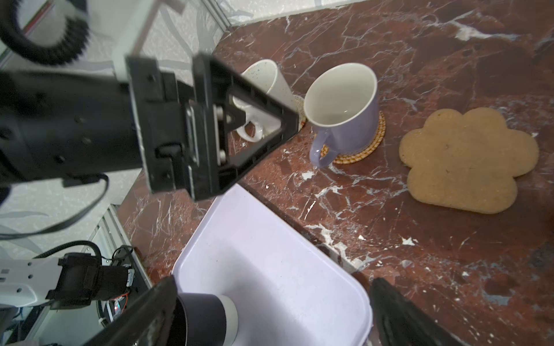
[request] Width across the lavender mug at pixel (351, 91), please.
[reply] Probably around 0.084 m.
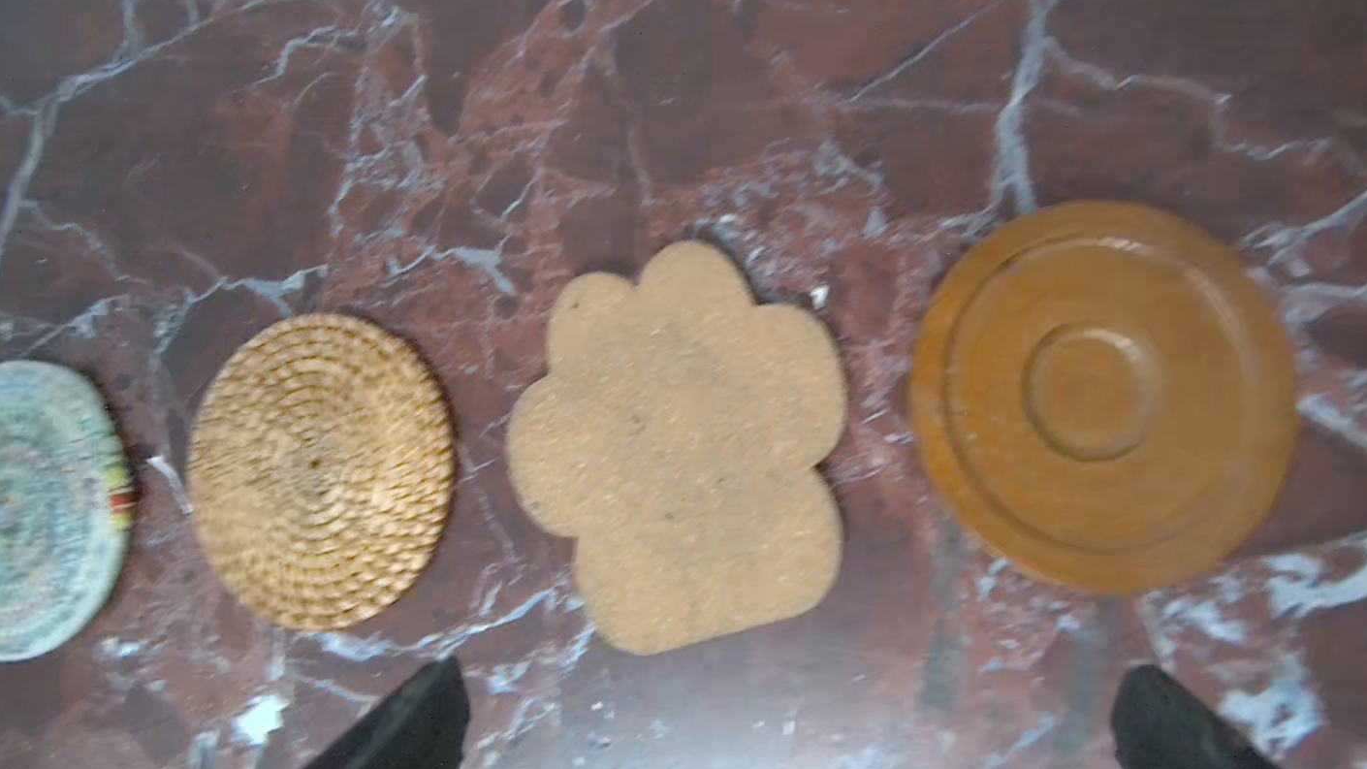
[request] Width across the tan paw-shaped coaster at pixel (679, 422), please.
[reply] Probably around 0.116 m.
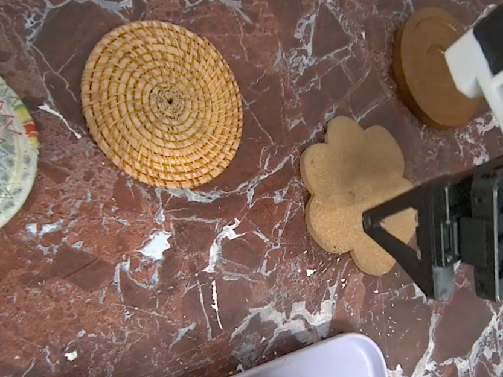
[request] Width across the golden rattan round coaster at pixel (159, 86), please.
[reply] Probably around 0.105 m.
